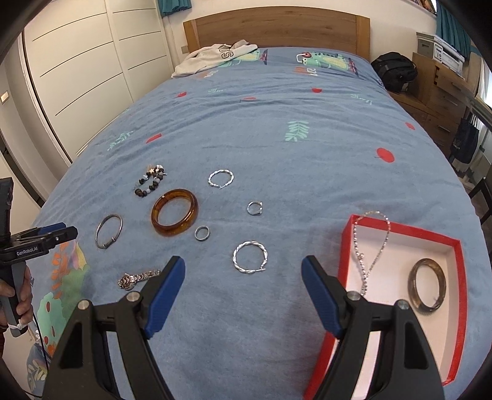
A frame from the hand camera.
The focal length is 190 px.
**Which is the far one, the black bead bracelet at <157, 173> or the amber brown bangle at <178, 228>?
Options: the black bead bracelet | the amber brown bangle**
the black bead bracelet

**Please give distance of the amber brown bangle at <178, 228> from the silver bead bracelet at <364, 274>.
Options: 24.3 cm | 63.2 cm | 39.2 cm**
24.3 cm

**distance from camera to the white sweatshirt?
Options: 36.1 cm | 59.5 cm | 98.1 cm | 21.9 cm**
98.1 cm

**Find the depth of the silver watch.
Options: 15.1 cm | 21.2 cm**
21.2 cm

